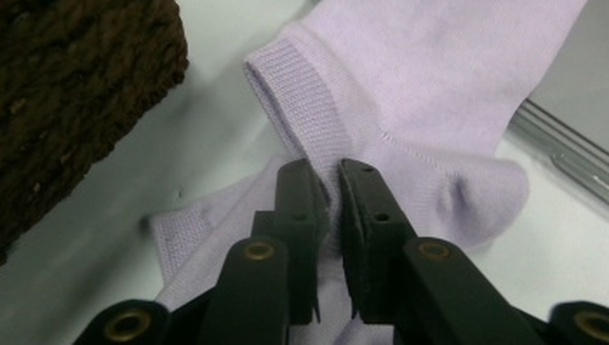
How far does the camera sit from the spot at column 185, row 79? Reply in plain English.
Approximately 129mm.

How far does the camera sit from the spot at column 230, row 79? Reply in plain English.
Approximately 132mm.

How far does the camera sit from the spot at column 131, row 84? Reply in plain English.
Approximately 104mm.

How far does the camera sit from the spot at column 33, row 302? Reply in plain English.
Approximately 103mm.

